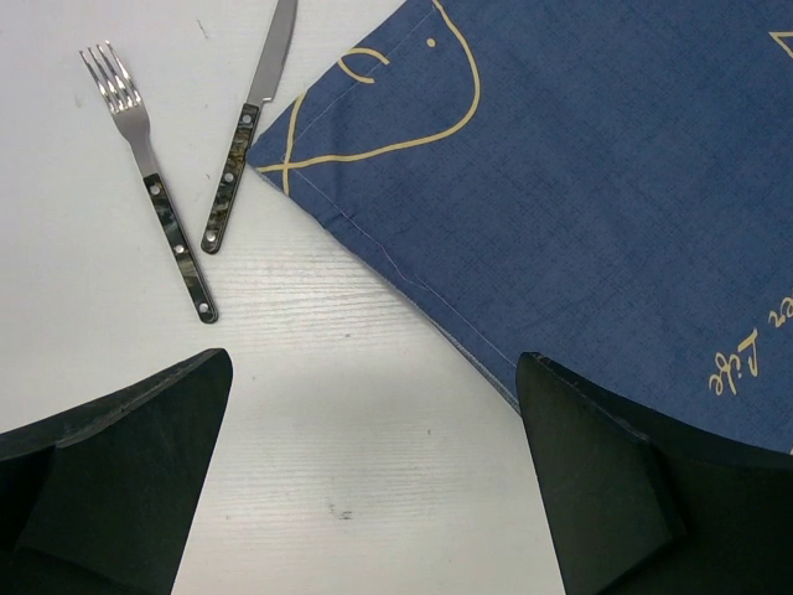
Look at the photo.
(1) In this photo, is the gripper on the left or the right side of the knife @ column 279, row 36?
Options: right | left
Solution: right
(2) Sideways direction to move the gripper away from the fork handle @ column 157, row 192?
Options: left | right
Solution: right
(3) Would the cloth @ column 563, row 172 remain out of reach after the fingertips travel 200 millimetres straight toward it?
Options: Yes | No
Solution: Yes
